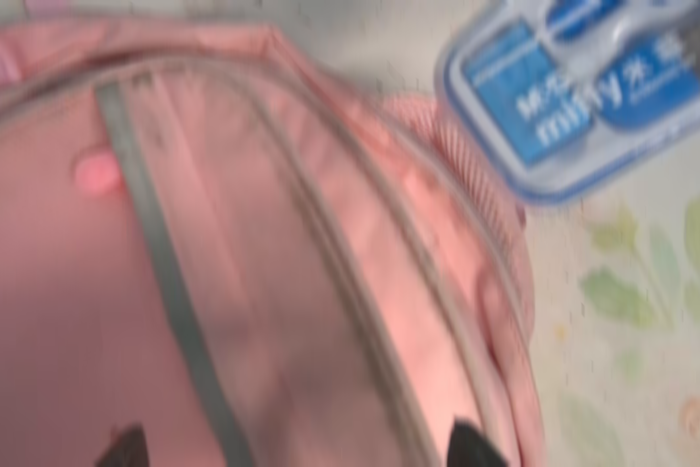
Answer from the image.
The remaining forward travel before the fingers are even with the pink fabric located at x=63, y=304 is 63 mm.
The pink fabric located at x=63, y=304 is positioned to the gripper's left.
